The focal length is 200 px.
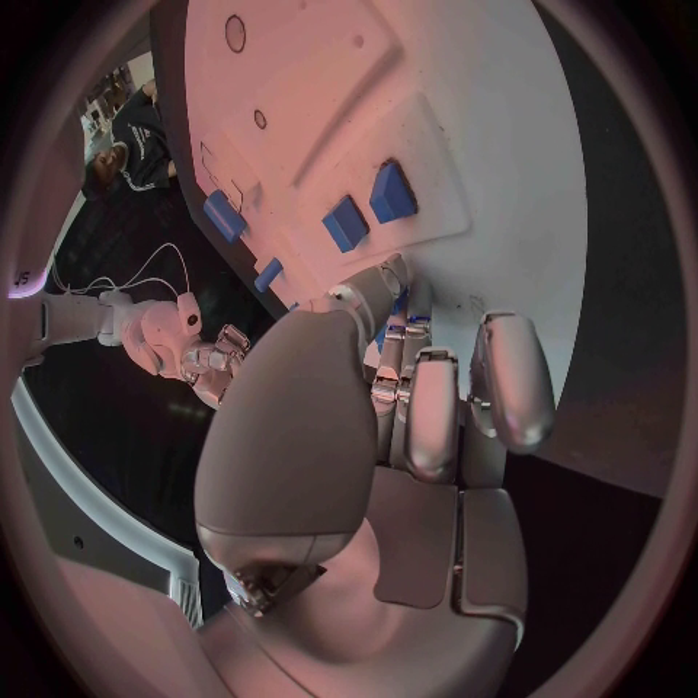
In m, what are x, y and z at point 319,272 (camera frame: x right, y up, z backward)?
(-0.036, 0.071, -0.216)

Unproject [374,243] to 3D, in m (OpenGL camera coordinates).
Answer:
(0.016, 0.059, -0.127)

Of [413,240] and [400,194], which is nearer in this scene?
[400,194]

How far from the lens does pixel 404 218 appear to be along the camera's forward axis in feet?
0.33

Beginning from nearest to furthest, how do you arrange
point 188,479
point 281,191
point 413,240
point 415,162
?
1. point 415,162
2. point 413,240
3. point 281,191
4. point 188,479

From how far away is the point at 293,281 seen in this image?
10.61 inches

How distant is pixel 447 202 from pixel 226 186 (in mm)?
215

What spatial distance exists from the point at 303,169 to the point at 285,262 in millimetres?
138

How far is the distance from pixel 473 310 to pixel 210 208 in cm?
30.8

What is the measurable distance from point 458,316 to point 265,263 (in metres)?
0.28

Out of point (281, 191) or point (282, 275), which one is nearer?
point (281, 191)

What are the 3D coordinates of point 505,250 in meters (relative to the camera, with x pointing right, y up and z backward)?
(0.078, 0.041, -0.077)

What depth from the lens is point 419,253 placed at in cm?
11.6

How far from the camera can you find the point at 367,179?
0.307 ft

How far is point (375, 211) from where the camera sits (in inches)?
3.28

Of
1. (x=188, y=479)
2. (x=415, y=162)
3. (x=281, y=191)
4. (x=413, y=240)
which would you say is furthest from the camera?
(x=188, y=479)

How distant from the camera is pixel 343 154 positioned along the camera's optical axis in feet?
0.30

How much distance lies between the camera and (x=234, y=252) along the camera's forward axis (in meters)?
0.41

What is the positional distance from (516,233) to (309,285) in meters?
0.23

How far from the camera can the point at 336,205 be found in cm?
10.8

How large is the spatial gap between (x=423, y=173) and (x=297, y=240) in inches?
6.00

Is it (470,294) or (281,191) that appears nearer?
(470,294)

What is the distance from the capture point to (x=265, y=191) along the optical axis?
16.1 centimetres
